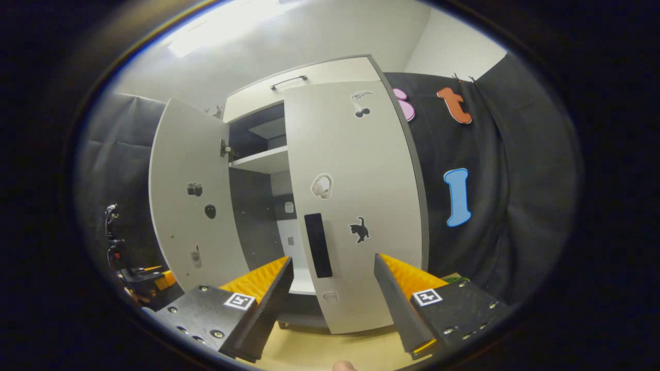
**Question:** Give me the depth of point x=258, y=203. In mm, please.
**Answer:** roughly 611 millimeters

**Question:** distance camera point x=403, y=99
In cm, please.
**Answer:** roughly 71.7 centimeters

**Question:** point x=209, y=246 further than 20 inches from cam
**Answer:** no

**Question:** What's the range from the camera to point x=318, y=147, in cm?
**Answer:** roughly 34.2 centimeters

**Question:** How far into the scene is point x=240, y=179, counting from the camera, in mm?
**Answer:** roughly 527 millimeters

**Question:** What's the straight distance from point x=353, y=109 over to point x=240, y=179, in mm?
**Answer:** roughly 452 millimeters

